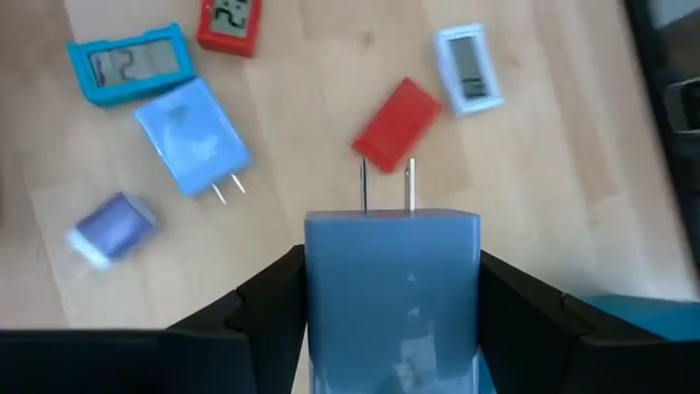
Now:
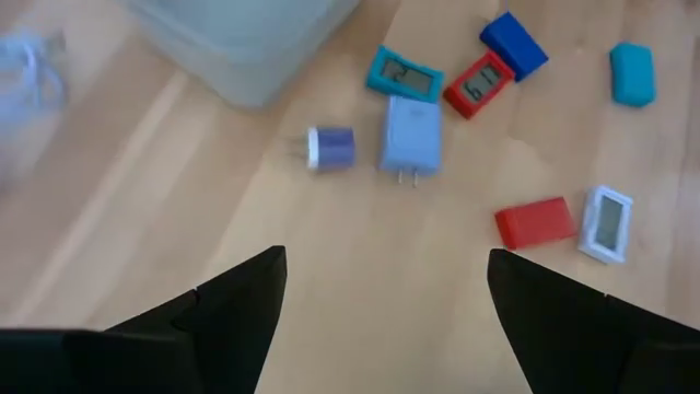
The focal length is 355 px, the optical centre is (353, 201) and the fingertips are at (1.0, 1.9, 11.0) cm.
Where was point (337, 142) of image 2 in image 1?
[113, 220]
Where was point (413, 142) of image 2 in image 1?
[200, 151]
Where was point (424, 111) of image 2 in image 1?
[183, 101]
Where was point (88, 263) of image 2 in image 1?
out of view
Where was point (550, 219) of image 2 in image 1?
[409, 113]
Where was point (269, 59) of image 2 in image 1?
out of view
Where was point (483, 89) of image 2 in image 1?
[241, 11]
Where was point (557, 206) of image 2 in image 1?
[408, 90]
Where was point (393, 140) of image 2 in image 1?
[175, 168]
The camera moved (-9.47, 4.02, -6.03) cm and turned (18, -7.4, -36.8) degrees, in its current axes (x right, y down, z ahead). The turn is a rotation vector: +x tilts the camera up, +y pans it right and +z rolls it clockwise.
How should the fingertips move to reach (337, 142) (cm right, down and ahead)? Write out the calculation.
Match in image 1: (113, 220)
Lens distortion: small
With the camera's turn undone = (113, 220) rotated by (-18, 7.4, 36.8) degrees = (172, 196)
Parallax in x = 172 - 337 = -165 px
Pixels from centre = 172 - 353 = -181 px
Depth = (focal length × move right - pixels from centre × move ahead) / parallax = (355 × (-9.47) - (-181) × (-6.03)) / (-165) = (-3361.85 - 1091.43) / (-165) = -4453.28 / (-165) = 27.0 cm
Right of the camera = (x - centre x) × depth / focal length = (337 - 353) × 27.0 / 355 = -1.2 cm
Down from the camera = (y - centre y) × depth / focal length = (142 - 201) × 27.0 / 355 = -4.5 cm
From the fingertips = (right, down, depth) - fingertips = (-1.2, -4.5, 27.0) - (1.0, 1.9, 11.0) = (-2.2, -6.4, 16.0) cm
Between the fingers? no
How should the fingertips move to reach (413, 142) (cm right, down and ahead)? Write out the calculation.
Match in image 1: (200, 151)
Lens distortion: small
With the camera's turn undone = (200, 151) rotated by (-18, 7.4, 36.8) degrees = (275, 193)
Parallax in x = 275 - 413 = -138 px
Pixels from centre = 275 - 353 = -78 px
Depth = (focal length × move right - pixels from centre × move ahead) / parallax = (355 × (-9.47) - (-78) × (-6.03)) / (-138) = (-3361.85 - 470.34) / (-138) = -3832.19 / (-138) = 27.8 cm
Right of the camera = (x - centre x) × depth / focal length = (413 - 353) × 27.8 / 355 = 4.7 cm
Down from the camera = (y - centre y) × depth / focal length = (142 - 201) × 27.8 / 355 = -4.6 cm
From the fingertips = (right, down, depth) - fingertips = (4.7, -4.6, 27.8) - (1.0, 1.9, 11.0) = (3.7, -6.5, 16.8) cm
Between the fingers? no
